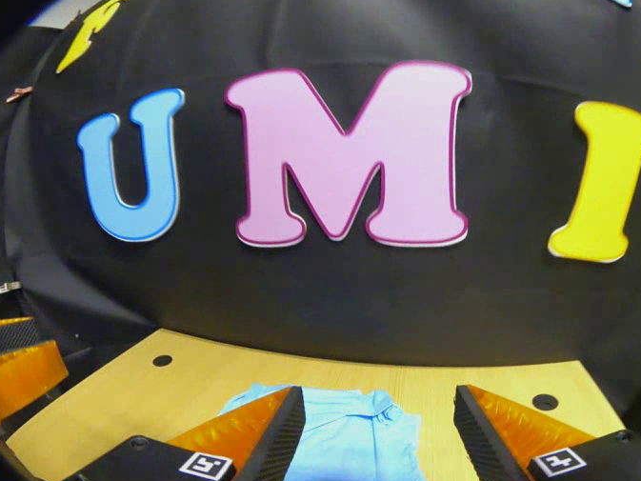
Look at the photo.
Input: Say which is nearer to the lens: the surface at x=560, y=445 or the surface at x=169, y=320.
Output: Pretty sure it's the surface at x=560, y=445.
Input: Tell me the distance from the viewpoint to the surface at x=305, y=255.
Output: About 497 mm from the camera.
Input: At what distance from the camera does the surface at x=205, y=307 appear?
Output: I'd estimate 645 mm.
